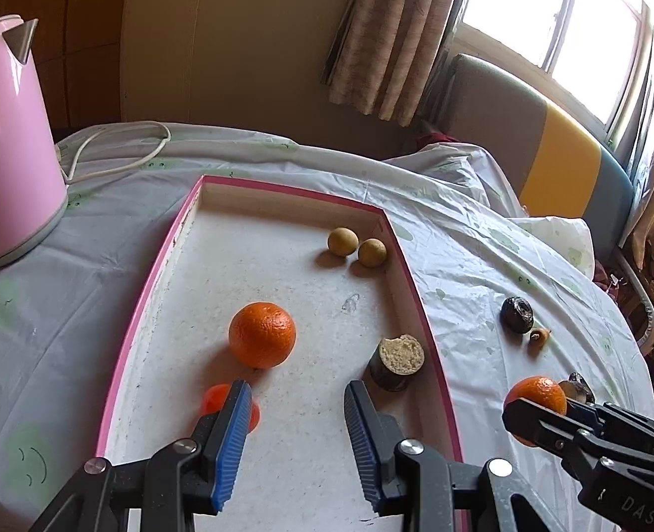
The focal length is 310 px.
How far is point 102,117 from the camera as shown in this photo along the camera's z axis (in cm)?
110.1

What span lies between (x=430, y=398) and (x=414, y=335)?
52 mm

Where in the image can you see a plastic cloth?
[5,318]

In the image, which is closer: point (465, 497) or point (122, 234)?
point (465, 497)

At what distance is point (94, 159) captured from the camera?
32.5cm

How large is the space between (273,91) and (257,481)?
4.354 ft

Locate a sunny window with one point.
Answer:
(568, 19)

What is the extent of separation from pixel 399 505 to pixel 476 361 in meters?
0.22

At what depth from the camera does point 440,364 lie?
7.27 inches

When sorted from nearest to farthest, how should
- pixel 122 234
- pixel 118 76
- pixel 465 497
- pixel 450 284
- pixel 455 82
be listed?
pixel 465 497 → pixel 122 234 → pixel 450 284 → pixel 455 82 → pixel 118 76

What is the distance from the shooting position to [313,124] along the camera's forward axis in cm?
120.4

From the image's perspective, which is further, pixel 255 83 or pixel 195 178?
pixel 255 83

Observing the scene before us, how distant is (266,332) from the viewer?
15.9 centimetres

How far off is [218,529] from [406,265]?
0.23 m

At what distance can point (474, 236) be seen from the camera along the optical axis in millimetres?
394

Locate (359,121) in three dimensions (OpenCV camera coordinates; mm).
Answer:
(140, -586, 1138)

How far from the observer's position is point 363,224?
0.32 m

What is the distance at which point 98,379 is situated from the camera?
139 mm

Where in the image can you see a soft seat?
(538,138)

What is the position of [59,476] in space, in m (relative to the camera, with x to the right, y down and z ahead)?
(-0.146, 0.111, 0.087)
